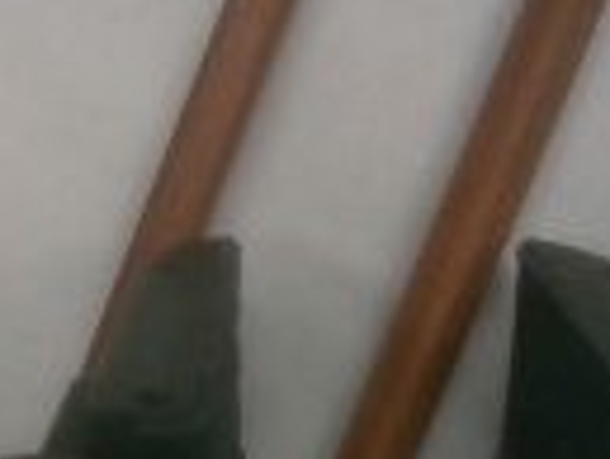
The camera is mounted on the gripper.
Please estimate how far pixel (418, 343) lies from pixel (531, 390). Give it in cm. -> about 2.4 cm
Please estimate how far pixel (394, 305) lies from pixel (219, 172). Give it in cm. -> about 2.4 cm
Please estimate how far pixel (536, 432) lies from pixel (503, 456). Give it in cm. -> about 2.4 cm
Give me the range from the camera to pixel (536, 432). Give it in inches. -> about 3.4 in
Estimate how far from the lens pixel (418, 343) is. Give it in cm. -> about 11.0 cm
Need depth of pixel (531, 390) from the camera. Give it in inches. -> about 3.4 in
